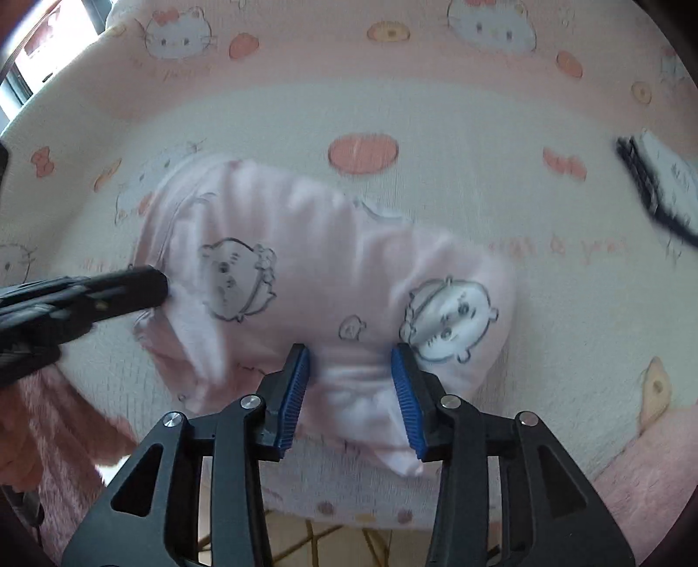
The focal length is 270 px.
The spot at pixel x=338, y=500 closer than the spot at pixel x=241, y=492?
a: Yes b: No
b

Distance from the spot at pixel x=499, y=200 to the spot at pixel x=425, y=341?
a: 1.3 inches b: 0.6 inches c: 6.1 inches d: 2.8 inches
c

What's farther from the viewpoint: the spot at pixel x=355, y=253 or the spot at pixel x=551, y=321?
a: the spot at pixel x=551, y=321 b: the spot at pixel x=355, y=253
a

